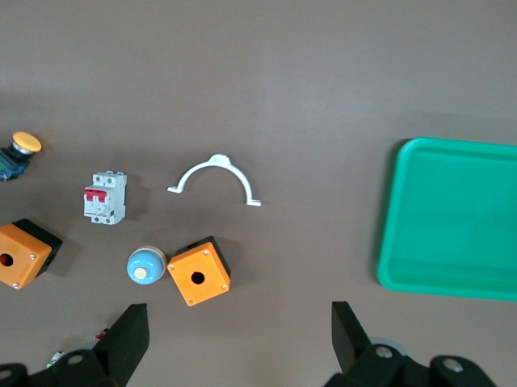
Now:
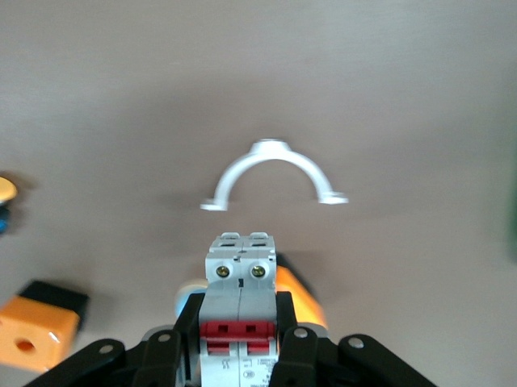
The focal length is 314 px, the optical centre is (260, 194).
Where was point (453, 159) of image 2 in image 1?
[336, 195]
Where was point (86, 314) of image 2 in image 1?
[57, 253]
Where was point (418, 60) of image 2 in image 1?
[319, 128]
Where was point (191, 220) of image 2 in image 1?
[157, 198]
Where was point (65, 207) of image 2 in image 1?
[70, 169]
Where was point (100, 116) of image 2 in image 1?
[117, 114]
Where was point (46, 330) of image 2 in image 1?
[29, 251]
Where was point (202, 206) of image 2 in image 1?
[168, 189]
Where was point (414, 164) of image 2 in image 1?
[311, 193]
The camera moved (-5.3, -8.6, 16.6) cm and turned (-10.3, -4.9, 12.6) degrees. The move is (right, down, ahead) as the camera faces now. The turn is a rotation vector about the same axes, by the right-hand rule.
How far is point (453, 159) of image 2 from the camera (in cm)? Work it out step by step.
Same point in image 1: (336, 195)
Lens distortion: small
With the camera's turn undone = (336, 195) rotated by (10.3, 4.9, -12.6) degrees = (359, 117)
Shift in x = 359 - 453 = -94 px
Pixels from centre = 359 - 260 = 99 px
Depth = (focal length · move right - pixels from centre · move ahead) / shift = (314 · (-5.3) - 99 · 16.6) / (-94) = (-1664.2 - 1643.4) / (-94) = -3307.6 / (-94) = 35.2 cm
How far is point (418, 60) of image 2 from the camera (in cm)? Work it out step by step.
Same point in image 1: (319, 128)
Lens distortion: small
With the camera's turn undone = (319, 128) rotated by (10.3, 4.9, -12.6) degrees = (328, 49)
Shift in x = 328 - 418 = -90 px
Pixels from centre = 328 - 260 = 68 px
Depth = (focal length · move right - pixels from centre · move ahead) / shift = (314 · (-5.3) - 68 · 16.6) / (-90) = (-1664.2 - 1128.8) / (-90) = -2793 / (-90) = 31.0 cm
